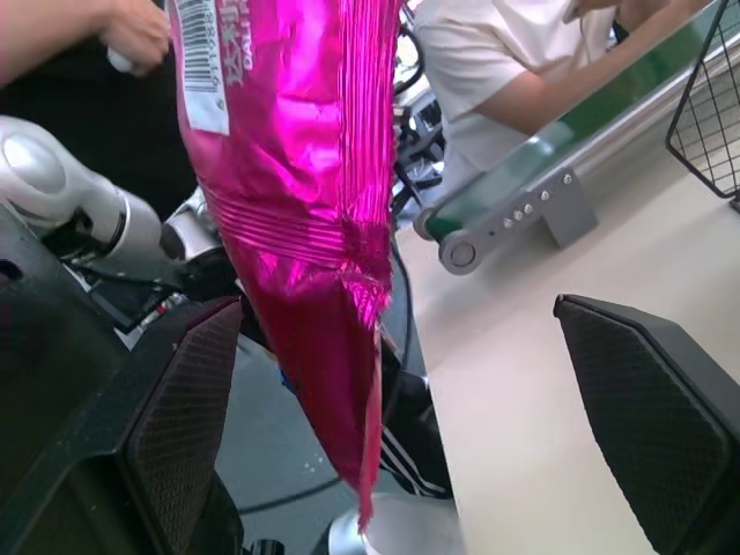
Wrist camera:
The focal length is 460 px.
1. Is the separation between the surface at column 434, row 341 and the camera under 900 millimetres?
Yep.
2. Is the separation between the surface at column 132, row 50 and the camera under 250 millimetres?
Nope.
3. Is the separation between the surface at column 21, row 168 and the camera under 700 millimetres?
Yep.
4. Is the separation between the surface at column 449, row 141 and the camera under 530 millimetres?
Nope.
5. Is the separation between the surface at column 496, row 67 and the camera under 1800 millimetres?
Yep.
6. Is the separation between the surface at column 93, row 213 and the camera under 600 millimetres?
Yep.
